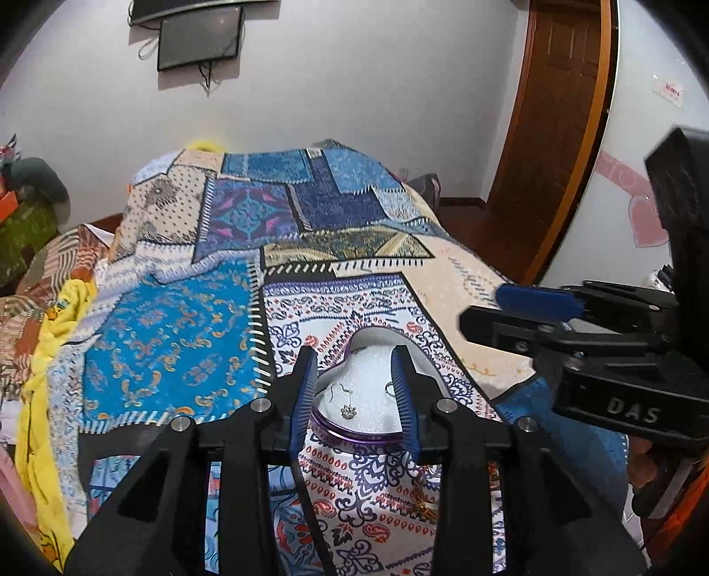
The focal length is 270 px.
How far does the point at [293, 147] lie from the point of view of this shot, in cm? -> Approximately 131.8 cm
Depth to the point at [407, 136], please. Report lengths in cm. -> Approximately 152.2 cm
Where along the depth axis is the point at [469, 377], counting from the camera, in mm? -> Approximately 230 mm
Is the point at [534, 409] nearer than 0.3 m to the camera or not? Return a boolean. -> True
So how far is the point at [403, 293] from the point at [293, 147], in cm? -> Approximately 132.0 cm
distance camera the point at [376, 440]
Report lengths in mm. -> Approximately 150 mm
